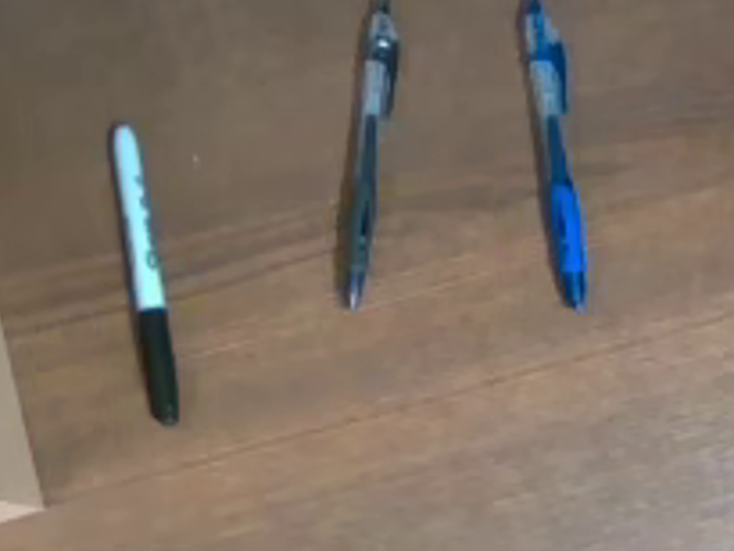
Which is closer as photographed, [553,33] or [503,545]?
[503,545]

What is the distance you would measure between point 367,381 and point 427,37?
160 mm

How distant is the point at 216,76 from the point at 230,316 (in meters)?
0.113

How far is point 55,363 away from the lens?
50.6 cm

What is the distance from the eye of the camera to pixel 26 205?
0.526 meters

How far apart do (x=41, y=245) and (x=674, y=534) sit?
299mm

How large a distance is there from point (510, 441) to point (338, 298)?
0.095m

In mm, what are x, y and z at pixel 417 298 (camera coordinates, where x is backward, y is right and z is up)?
(-501, 22, -10)

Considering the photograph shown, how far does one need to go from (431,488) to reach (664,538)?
0.096 metres

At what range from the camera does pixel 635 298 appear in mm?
494

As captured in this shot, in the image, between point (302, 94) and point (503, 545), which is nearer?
point (503, 545)

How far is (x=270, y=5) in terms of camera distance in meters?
0.540

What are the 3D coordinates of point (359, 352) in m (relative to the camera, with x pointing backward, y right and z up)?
(-0.497, -0.003, -0.033)

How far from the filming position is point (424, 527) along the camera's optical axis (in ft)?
1.566

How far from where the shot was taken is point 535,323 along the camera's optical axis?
49.4 centimetres

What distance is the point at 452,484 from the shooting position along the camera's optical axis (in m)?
0.481

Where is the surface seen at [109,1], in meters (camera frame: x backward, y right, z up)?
(-0.548, -0.121, 0.129)

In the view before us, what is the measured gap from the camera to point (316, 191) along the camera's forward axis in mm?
516

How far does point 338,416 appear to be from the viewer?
1.612 ft

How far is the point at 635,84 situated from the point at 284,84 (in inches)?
6.21
